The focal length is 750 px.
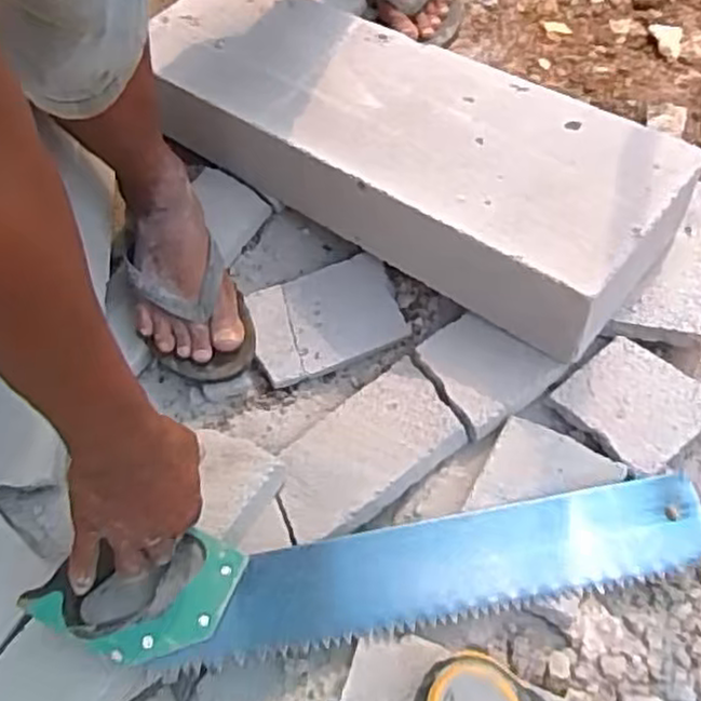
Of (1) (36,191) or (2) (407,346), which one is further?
(2) (407,346)

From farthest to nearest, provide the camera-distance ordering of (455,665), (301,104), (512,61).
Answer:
(512,61)
(301,104)
(455,665)

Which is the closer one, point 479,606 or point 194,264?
point 479,606

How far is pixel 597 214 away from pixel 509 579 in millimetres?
302

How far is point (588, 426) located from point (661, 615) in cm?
15.3

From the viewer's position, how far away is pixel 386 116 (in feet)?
2.377

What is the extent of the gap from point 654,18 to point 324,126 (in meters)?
0.556

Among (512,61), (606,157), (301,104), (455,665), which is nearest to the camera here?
(455,665)

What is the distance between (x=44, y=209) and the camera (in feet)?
1.045

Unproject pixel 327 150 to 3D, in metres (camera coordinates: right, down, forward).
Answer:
(-0.022, -0.192, 0.702)

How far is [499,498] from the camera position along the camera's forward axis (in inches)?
24.97

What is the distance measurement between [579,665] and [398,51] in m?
0.595

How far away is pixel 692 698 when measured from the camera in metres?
0.612

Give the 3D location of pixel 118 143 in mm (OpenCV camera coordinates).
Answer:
(-205, -183, 633)

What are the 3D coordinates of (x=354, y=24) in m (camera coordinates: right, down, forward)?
(0.005, -0.365, 0.808)

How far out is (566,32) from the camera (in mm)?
958

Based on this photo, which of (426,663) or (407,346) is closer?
(426,663)

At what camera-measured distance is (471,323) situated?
2.359 ft

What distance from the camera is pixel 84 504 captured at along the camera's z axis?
0.498m

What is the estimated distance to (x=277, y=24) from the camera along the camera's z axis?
0.826 meters

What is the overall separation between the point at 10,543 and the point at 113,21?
1.546ft

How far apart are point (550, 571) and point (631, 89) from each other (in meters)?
0.592

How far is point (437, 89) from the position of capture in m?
0.747
